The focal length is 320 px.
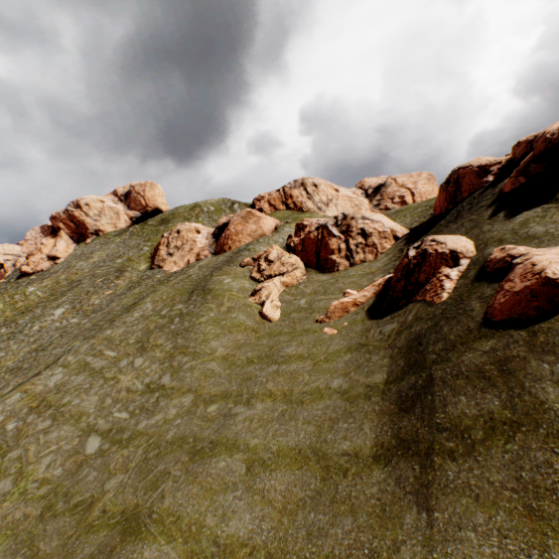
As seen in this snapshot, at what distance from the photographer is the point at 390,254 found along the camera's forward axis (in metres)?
28.4

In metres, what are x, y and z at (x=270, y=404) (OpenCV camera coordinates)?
(-0.38, 5.60, 14.47)

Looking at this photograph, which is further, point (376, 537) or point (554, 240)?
point (554, 240)

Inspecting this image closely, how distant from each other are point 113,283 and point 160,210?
37.3 metres

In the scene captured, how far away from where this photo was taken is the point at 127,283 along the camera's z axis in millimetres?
46679

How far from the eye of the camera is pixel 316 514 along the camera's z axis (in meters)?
8.68

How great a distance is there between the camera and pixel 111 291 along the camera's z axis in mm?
45642

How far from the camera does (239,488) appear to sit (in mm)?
10675

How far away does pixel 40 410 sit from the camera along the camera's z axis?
21.0 metres

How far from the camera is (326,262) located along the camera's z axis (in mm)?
31852

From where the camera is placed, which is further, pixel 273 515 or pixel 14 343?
pixel 14 343

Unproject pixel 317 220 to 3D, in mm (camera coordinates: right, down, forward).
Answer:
(4384, -6790, 36258)

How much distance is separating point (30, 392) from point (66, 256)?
57841 mm

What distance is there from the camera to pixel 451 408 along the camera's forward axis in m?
8.77

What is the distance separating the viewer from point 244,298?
27405mm

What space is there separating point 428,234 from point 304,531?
22.8 m

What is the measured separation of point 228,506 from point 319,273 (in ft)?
78.0

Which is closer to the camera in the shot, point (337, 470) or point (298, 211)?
point (337, 470)

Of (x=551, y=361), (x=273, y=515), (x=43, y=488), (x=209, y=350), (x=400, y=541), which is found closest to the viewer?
(x=400, y=541)

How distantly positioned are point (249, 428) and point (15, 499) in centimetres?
1153

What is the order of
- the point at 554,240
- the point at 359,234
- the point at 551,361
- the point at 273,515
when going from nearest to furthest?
the point at 551,361 < the point at 273,515 < the point at 554,240 < the point at 359,234

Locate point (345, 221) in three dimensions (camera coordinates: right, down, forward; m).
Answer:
(6.92, -6.09, 33.00)

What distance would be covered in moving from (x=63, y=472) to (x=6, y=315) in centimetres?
4321
